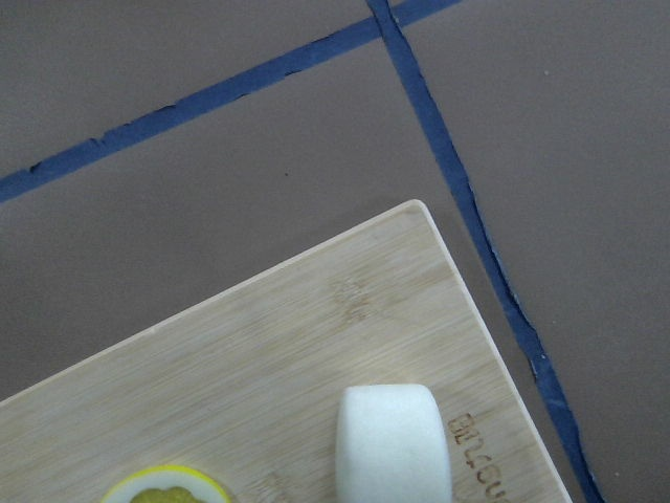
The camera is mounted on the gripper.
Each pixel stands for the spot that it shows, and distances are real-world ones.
The direct distance between the spot at pixel x=7, y=104 and the spot at pixel x=321, y=402 works out to 0.19m.
Measured from the camera, the spot at pixel x=327, y=333 is 0.19m away.
As the crow flies, the spot at pixel x=270, y=340 to the spot at pixel x=10, y=275 is 0.12m.
